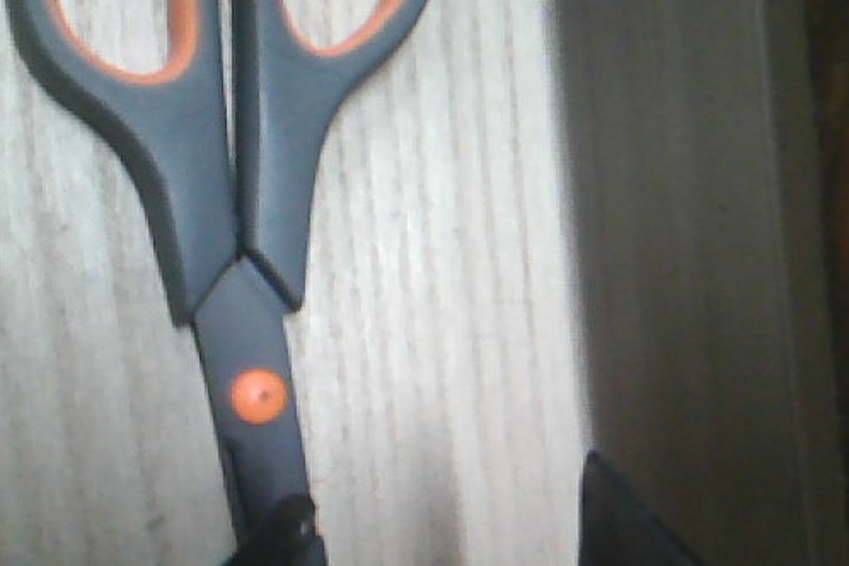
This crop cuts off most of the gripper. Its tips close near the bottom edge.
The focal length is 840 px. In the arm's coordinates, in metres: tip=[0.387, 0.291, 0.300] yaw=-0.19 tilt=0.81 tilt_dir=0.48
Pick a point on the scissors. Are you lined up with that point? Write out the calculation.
Scissors: pixel (227, 220)
Where the gripper would land, going straight down: (289, 524)
Gap right in the picture: about -0.017 m
Gap up in the picture: about 0.053 m
Picture right, in the arm's axes = (cos(yaw), sin(yaw)) = (cos(-0.19), sin(-0.19)) = (0.982, -0.189)
Picture up, in the arm's axes = (-sin(yaw), cos(yaw)) = (0.189, 0.982)
Move = gap right * picture right + gap up * picture up = -0.017 * (0.982, -0.189) + 0.053 * (0.189, 0.982) = (-0.007, 0.055) m
New position = tip + move = (0.387, 0.291) + (-0.007, 0.055) = (0.380, 0.346) m
Length of the move = sqrt((-0.007)^2 + 0.055^2) = 0.055 m
Lined up (within 0.02 m)? 0.055 >= 0.02, so no
